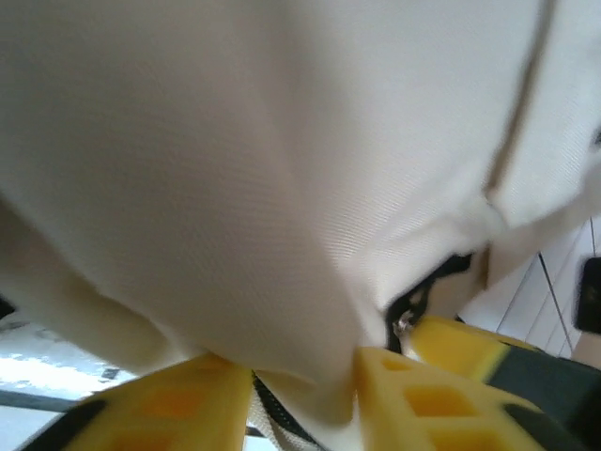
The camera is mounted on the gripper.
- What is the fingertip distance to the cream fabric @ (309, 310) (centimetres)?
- 1.9 centimeters
